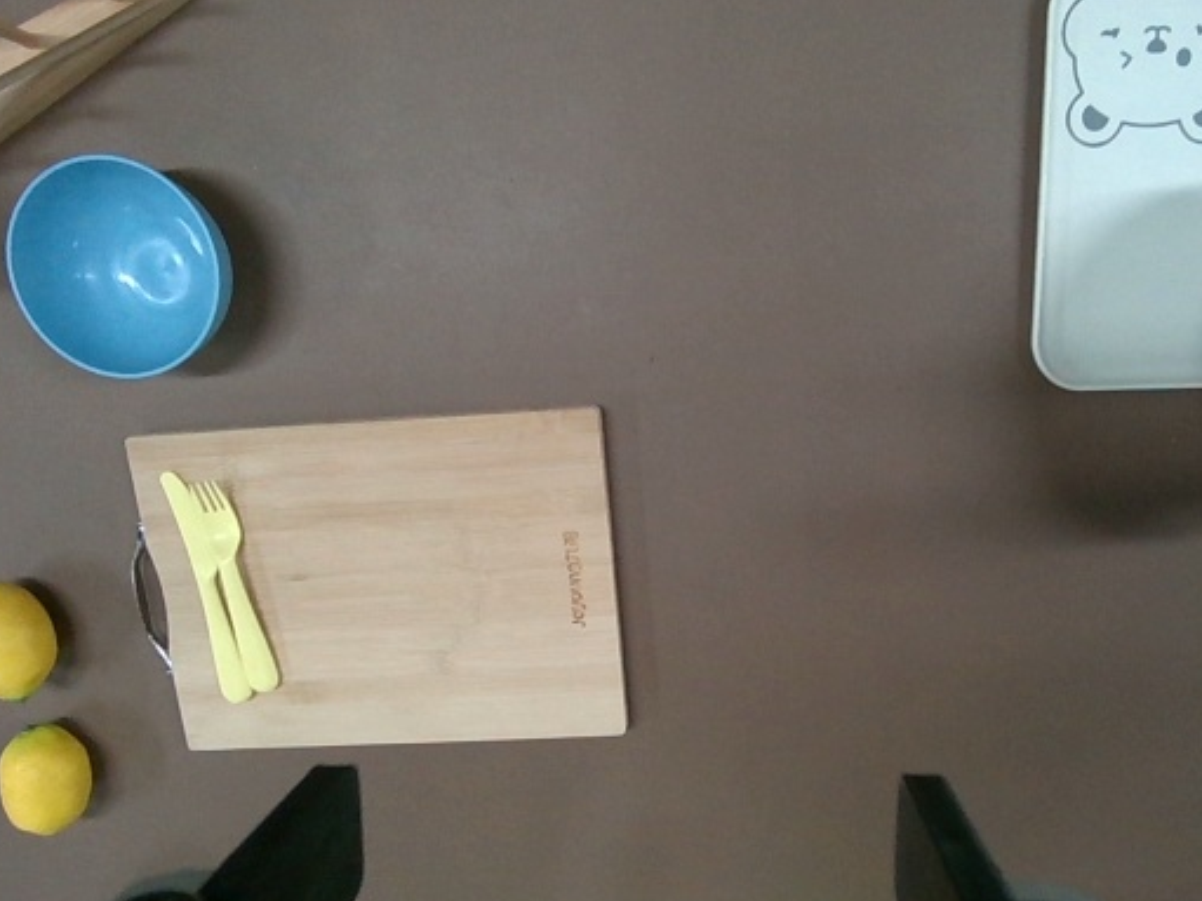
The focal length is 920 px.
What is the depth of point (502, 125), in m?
0.59
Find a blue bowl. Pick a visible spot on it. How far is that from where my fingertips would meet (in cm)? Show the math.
Where the fingertips would meet: pixel (630, 825), depth ~ 16.4 cm
Blue bowl: pixel (118, 259), depth ~ 59.9 cm
Ahead = object depth - fingertip depth = 59.9 - 16.4 = 43.5 cm
Right of the fingertips ~ -36.7 cm
Down from the fingertips ~ -20.9 cm
Total distance = sqrt(ahead**2 + right**2 + down**2) = sqrt(43.5**2 + (-36.7)**2 + (-20.9)**2) = 60.6 cm
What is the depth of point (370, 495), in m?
0.63
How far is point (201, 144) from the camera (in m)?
0.60
